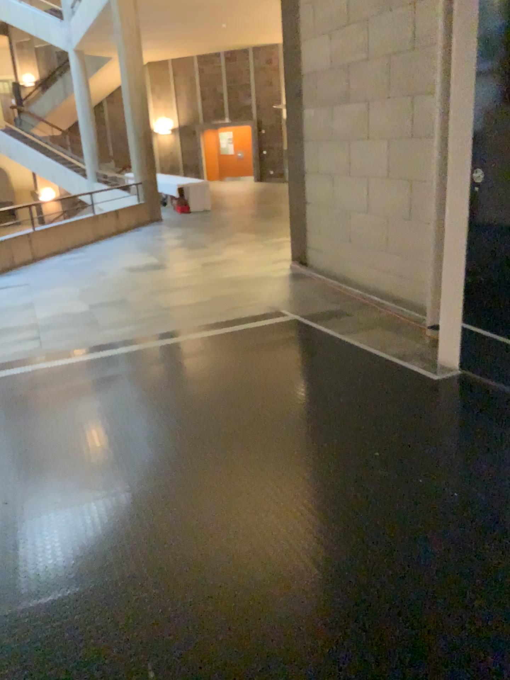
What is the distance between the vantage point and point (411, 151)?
451 cm

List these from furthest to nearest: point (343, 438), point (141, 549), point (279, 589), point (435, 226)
point (435, 226), point (343, 438), point (141, 549), point (279, 589)

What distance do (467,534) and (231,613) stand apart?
38.9 inches

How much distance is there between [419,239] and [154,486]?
3016mm

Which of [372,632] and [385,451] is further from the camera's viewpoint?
[385,451]

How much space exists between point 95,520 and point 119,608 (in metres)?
0.61

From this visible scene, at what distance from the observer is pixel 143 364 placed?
464cm

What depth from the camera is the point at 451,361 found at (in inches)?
159

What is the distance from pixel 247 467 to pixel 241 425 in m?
0.49

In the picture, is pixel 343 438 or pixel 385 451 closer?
pixel 385 451

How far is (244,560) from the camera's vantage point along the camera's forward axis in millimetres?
2229

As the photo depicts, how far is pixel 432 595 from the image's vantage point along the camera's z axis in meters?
1.98

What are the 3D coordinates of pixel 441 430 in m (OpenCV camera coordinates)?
(1.02, 0.53, 3.12)

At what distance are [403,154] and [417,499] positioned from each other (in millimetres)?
3048

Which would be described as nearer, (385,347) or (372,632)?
(372,632)

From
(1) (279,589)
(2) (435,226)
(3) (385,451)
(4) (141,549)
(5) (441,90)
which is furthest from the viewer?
(2) (435,226)

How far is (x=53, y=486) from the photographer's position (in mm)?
2926

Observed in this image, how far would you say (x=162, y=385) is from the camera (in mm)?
4145

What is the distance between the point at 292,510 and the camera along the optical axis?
2.54m

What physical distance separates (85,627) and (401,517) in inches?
51.0

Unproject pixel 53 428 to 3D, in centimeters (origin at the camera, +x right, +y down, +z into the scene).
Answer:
(-128, 61, 365)

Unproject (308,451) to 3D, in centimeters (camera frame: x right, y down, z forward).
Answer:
(29, 63, 304)

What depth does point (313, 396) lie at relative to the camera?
12.3ft
